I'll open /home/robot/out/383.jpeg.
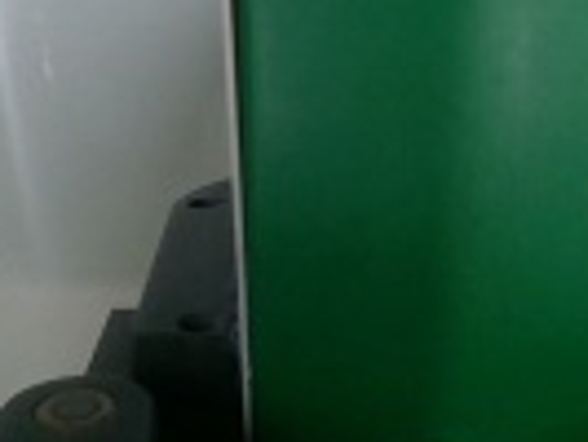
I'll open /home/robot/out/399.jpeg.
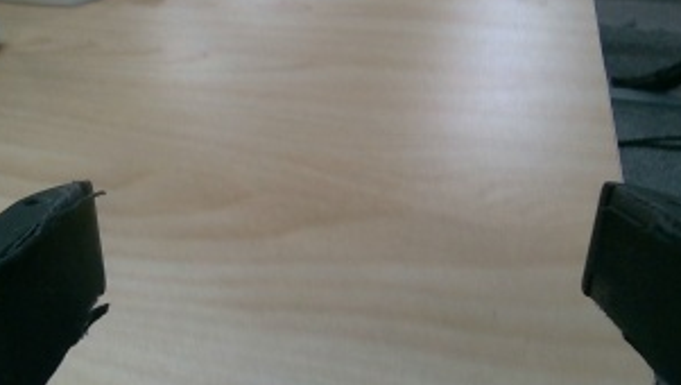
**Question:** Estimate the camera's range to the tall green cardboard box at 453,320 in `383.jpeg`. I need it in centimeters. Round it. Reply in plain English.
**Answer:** Roughly 7 cm.

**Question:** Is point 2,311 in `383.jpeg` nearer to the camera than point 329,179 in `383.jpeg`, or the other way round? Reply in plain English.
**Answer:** It looks like point 329,179 in `383.jpeg` is nearer.

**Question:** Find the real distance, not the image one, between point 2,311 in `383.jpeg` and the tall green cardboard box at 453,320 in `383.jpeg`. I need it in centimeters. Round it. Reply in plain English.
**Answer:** Straight line: 19 cm.

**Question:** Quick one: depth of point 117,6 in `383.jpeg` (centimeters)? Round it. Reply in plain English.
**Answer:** That's 23 cm.

